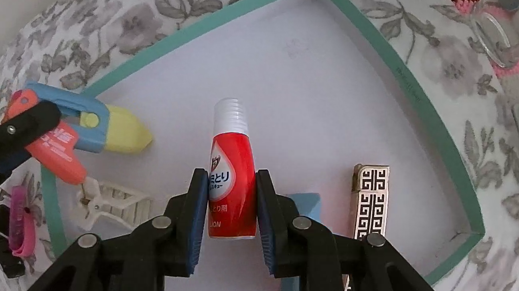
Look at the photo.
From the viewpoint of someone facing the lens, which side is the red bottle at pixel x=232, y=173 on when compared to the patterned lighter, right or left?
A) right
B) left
A)

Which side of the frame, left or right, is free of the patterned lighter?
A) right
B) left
B)

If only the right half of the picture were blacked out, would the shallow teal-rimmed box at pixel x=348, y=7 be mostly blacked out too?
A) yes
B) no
A)

